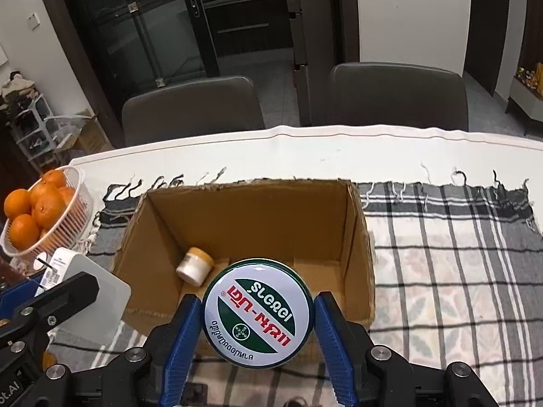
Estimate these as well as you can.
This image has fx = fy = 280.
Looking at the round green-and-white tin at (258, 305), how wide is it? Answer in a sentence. That'd be about 1.8 inches.
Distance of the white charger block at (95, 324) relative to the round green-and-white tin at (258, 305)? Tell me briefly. Roughly 4.3 inches.
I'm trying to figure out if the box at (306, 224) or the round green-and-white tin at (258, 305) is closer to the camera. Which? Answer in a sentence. The round green-and-white tin is closer to the camera.
